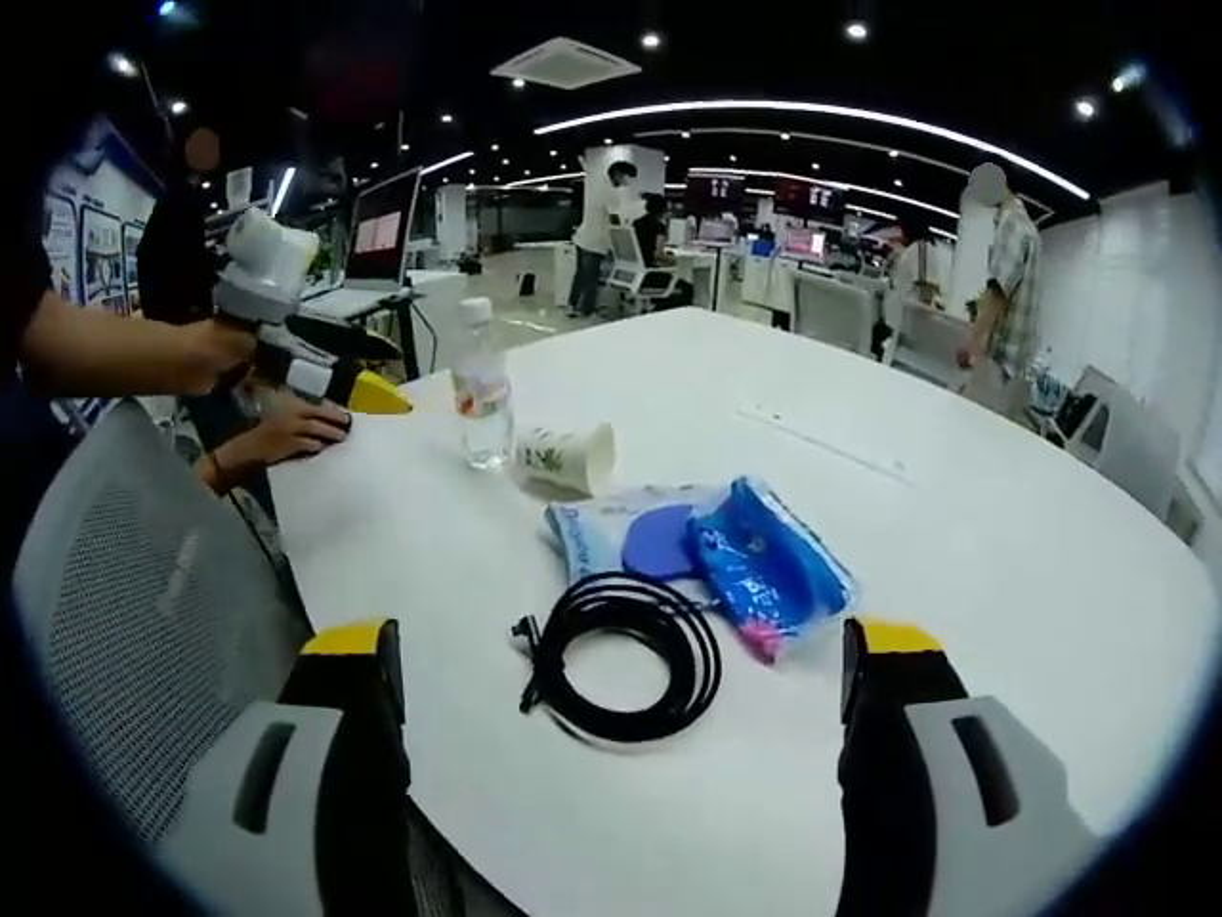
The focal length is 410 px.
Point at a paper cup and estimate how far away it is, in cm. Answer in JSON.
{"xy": [569, 459], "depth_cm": 36.3}
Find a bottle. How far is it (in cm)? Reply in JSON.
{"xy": [482, 383], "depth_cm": 37.2}
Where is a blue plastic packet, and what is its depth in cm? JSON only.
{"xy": [770, 572], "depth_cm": 28.0}
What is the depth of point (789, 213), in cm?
263.8
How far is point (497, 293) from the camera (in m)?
4.70
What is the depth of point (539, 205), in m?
5.10
